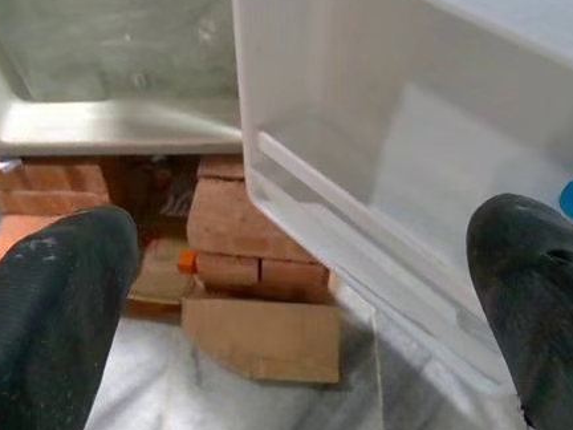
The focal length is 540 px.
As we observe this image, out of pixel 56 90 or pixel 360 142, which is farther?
pixel 56 90

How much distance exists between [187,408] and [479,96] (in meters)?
0.61

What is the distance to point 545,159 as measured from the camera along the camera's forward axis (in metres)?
0.37

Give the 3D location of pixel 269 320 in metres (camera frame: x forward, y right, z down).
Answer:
(0.797, -0.024, 0.155)

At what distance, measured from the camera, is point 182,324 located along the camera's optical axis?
79.7 centimetres

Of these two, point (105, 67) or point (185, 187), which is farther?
point (185, 187)

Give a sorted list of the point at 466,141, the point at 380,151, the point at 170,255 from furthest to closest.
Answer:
the point at 170,255 > the point at 380,151 > the point at 466,141

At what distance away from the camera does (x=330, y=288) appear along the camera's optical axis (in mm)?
889

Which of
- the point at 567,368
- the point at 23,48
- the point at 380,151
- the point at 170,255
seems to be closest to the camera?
the point at 567,368

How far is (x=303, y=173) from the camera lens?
1.720ft

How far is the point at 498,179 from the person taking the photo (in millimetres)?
414

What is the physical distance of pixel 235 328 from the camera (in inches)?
31.36

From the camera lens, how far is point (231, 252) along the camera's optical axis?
0.77m

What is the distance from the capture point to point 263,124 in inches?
21.80

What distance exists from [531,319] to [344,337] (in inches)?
31.10

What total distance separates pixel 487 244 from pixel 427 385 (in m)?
0.77

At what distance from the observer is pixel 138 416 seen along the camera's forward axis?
30.56 inches

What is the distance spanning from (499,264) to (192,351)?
792mm

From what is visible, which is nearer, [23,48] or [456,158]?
[456,158]

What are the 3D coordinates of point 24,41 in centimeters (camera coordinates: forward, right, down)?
(73.0, -36.3, -24.0)

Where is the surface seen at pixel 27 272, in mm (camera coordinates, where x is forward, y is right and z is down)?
(68, -33, 7)

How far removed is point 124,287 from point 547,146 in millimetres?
336

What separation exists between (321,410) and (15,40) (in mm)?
676
